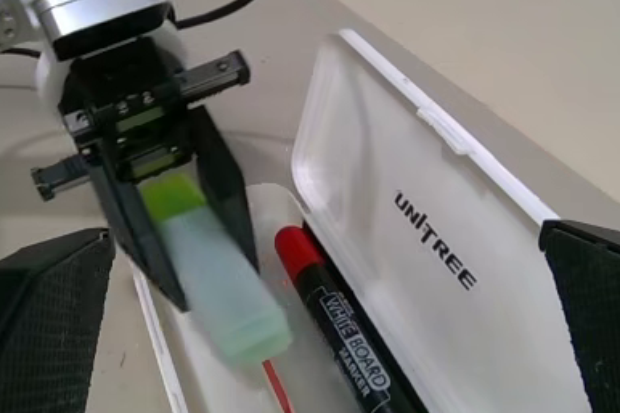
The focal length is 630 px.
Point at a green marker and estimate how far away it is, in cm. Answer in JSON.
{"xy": [232, 302], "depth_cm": 23.3}
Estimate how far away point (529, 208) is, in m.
0.196
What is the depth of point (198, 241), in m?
0.246
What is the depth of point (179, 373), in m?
0.263
